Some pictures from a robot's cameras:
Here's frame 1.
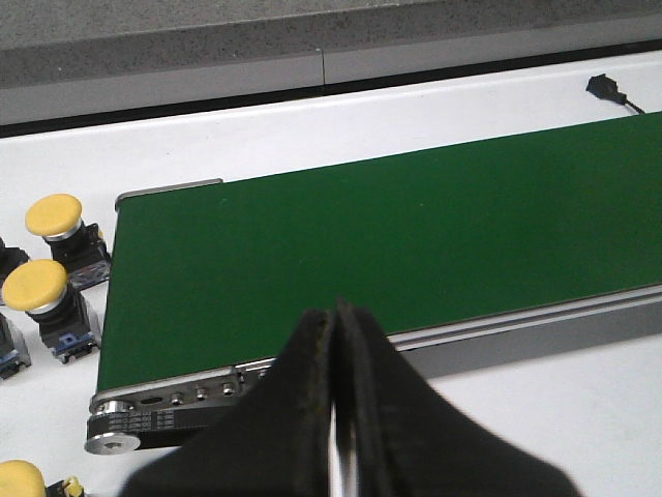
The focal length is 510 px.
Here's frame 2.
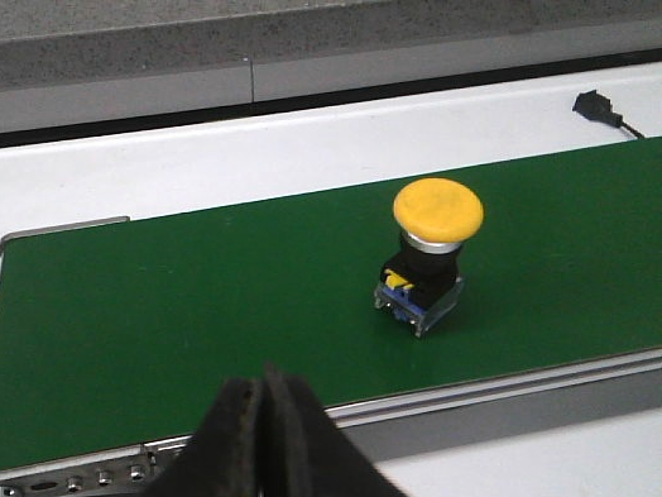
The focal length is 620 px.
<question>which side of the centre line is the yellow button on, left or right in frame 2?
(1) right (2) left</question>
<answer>1</answer>
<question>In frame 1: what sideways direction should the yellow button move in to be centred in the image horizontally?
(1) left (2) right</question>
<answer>2</answer>
